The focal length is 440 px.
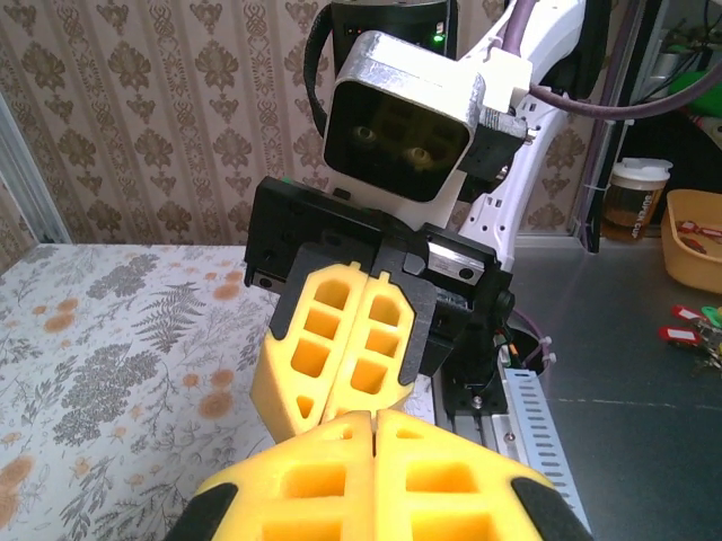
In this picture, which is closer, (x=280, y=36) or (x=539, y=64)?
(x=539, y=64)

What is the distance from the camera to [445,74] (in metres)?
0.124

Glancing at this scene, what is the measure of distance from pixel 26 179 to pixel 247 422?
666mm

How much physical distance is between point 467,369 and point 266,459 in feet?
1.569

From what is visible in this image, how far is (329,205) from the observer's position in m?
0.169

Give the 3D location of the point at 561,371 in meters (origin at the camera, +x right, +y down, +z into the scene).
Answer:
(0.247, 0.126, 0.550)

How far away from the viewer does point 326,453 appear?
2.86 inches

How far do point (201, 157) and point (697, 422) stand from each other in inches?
31.81

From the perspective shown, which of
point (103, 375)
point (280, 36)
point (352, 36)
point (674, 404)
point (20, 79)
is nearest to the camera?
point (352, 36)

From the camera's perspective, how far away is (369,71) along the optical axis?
0.119 metres

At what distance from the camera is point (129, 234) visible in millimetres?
879

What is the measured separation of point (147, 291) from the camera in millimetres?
693

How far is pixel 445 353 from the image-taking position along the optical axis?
20.0 centimetres

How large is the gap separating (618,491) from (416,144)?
45.4cm

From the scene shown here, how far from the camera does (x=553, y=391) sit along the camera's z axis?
0.524 metres

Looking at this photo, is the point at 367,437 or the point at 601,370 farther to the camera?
the point at 601,370

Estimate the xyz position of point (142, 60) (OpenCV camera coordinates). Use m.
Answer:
(-0.348, -0.330, 0.681)
